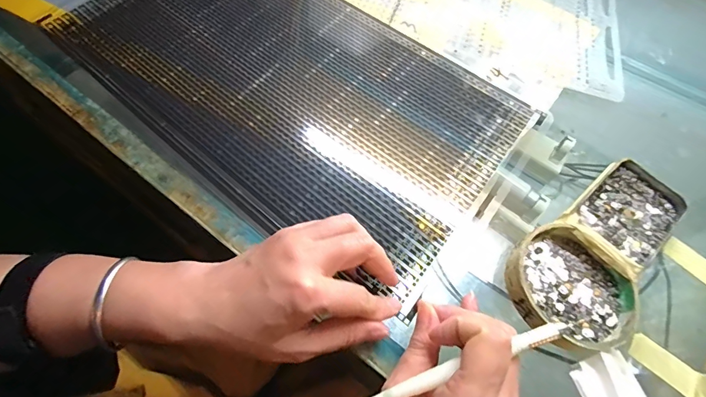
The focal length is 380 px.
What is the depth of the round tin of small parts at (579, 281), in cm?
27.2
